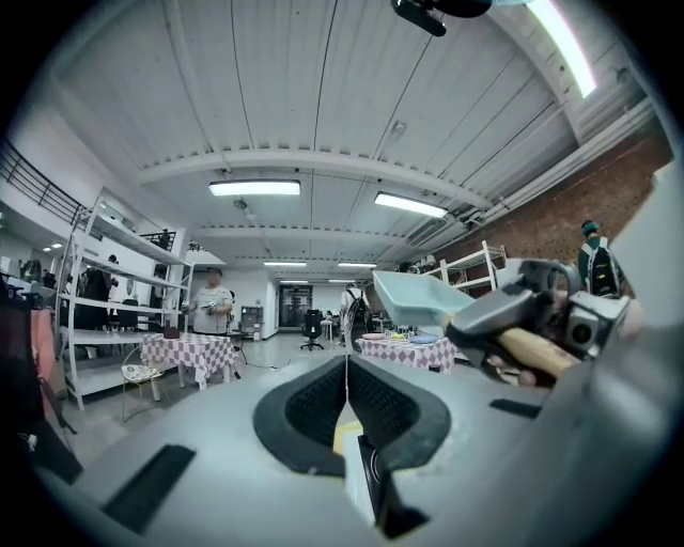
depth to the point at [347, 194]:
2.46 metres
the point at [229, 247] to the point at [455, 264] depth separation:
1.45 metres
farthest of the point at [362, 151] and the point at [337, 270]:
The point at [337, 270]
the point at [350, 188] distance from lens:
2.31 metres
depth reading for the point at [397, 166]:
1.83 metres
